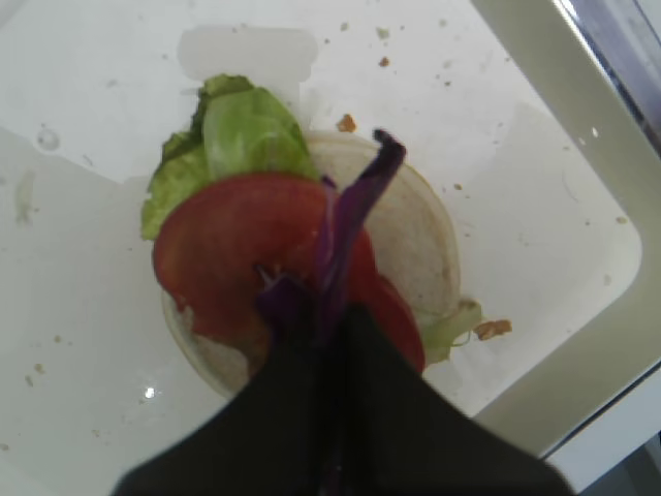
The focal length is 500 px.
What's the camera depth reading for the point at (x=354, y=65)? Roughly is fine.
I'd estimate 6 inches.
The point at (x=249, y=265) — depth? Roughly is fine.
That's 5 inches.
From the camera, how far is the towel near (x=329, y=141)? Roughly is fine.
I don't see any towel in this image.
